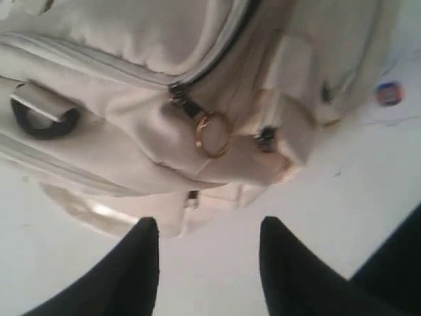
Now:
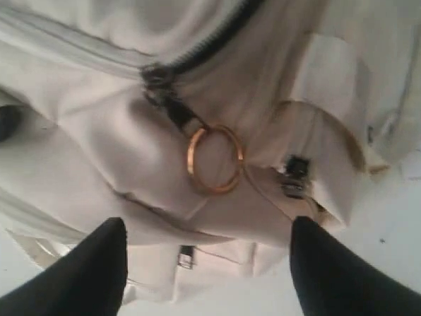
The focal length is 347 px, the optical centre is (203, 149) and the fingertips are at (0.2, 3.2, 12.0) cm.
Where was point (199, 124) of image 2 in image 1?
[203, 113]
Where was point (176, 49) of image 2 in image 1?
[190, 71]
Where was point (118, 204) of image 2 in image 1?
[154, 169]
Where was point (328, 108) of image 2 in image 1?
[289, 92]
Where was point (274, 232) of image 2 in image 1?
[254, 175]
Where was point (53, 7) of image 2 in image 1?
[104, 42]
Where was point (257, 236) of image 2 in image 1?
[242, 180]
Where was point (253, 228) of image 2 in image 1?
[239, 175]
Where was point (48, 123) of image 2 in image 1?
[98, 117]
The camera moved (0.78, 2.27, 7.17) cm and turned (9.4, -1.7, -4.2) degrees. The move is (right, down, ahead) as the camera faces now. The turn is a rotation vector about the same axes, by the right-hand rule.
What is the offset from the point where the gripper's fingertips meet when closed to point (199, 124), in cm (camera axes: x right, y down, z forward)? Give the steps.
In image 1: (203, 113)
Lens distortion: small
Without the rotation = (203, 113) rotated by (-9.4, 1.7, 4.2) degrees = (214, 171)
Disparity in y = 171 - 124 = 47 px
Pixels from centre = 171 - 149 = 22 px
Depth = (focal length × move down - pixels from centre × move ahead) / disparity = (347 × 2.27 - 22 × 7.17) / 47 = (787.69 - 157.74) / 47 = 629.95 / 47 = 13.4 cm
Right of the camera = (x - centre x) × depth / focal length = (199 - 203) × 13.4 / 347 = -0.2 cm
Down from the camera = (y - centre y) × depth / focal length = (124 - 149) × 13.4 / 347 = -1.0 cm
Offset = (right, down, depth) - fingertips = (-0.2, -1.0, 13.4) - (0.2, 3.2, 12.0) = (-0.4, -4.2, 1.4) cm
Would the fingertips close on that exact spot? no
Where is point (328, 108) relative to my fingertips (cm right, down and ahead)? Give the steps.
In image 1: (289, 92)
Lens distortion: small
Without the rotation = (289, 92) rotated by (-9.4, 1.7, 4.2) degrees = (301, 156)
Disparity in y = 156 - 108 = 48 px
Pixels from centre = 156 - 149 = 7 px
Depth = (focal length × move down - pixels from centre × move ahead) / disparity = (347 × 2.27 - 7 × 7.17) / 48 = (787.69 - 50.19) / 48 = 737.5 / 48 = 15.4 cm
Right of the camera = (x - centre x) × depth / focal length = (328 - 203) × 15.4 / 347 = 5.5 cm
Down from the camera = (y - centre y) × depth / focal length = (108 - 149) × 15.4 / 347 = -1.8 cm
Offset = (right, down, depth) - fingertips = (5.5, -1.8, 15.4) - (0.2, 3.2, 12.0) = (5.3, -5.0, 3.4) cm
Would the fingertips close on that exact spot? no
